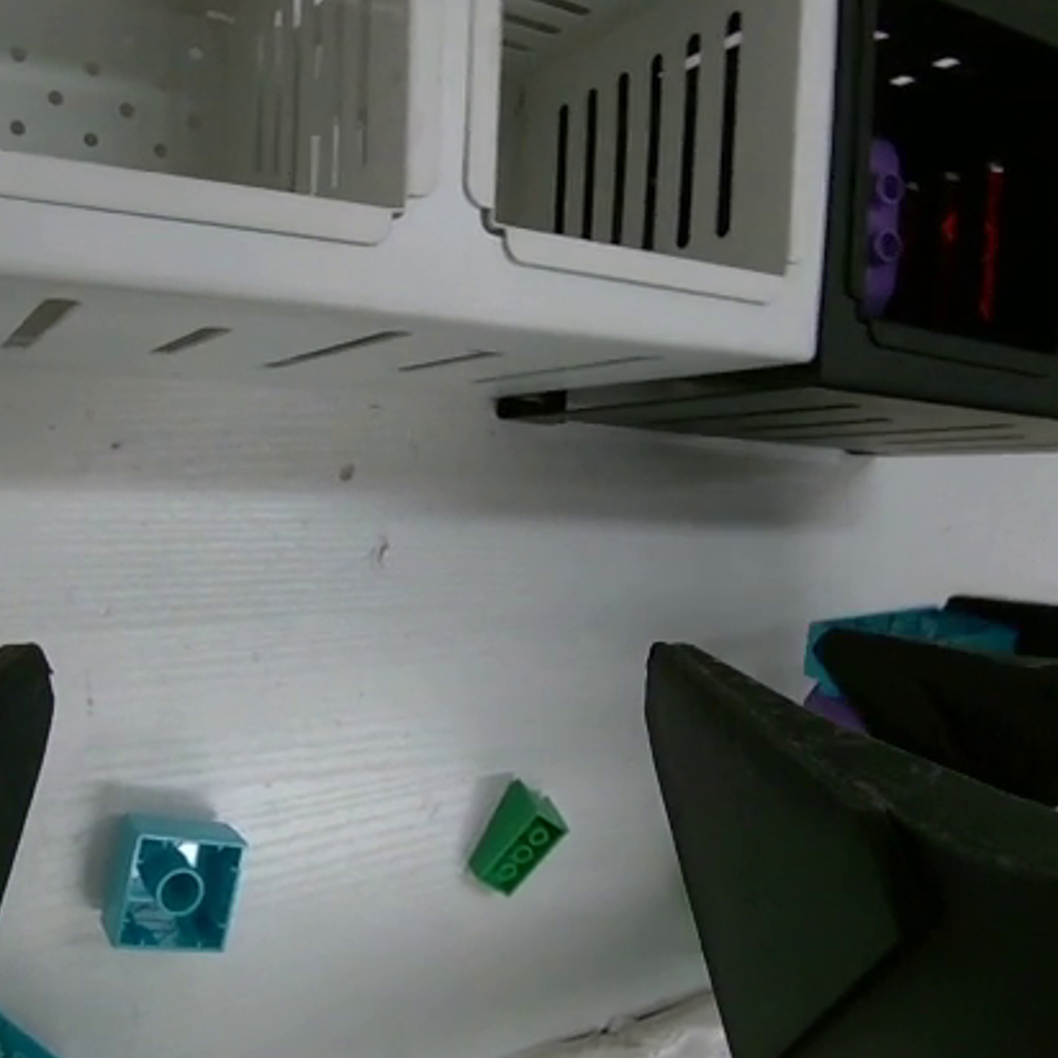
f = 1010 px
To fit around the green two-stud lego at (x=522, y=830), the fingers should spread 21 mm.
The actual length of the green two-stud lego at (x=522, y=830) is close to 36 mm.
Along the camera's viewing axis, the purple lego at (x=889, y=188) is 282 mm out.
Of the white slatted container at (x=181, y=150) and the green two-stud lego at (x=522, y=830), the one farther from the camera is the green two-stud lego.
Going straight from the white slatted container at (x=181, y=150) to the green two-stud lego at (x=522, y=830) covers 229 mm.
